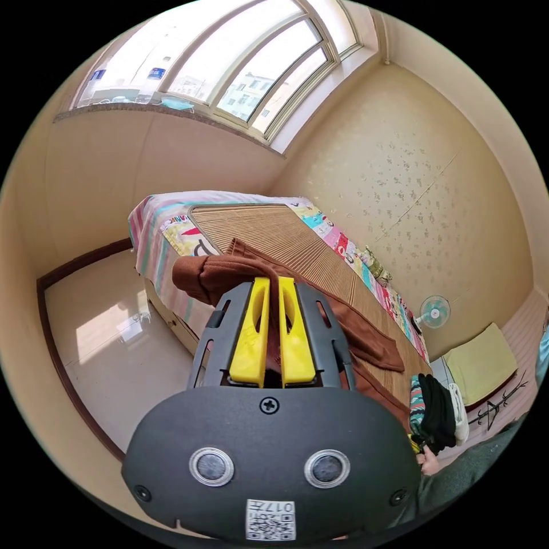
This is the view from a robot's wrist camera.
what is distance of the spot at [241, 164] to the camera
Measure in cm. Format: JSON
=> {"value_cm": 132}
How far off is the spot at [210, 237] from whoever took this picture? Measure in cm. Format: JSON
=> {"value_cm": 50}
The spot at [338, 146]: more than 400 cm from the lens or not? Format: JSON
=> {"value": false}
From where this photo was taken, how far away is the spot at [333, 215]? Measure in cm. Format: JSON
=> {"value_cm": 193}
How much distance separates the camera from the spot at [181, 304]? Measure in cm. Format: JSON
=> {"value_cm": 48}
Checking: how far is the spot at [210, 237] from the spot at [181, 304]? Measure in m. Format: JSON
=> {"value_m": 0.24}
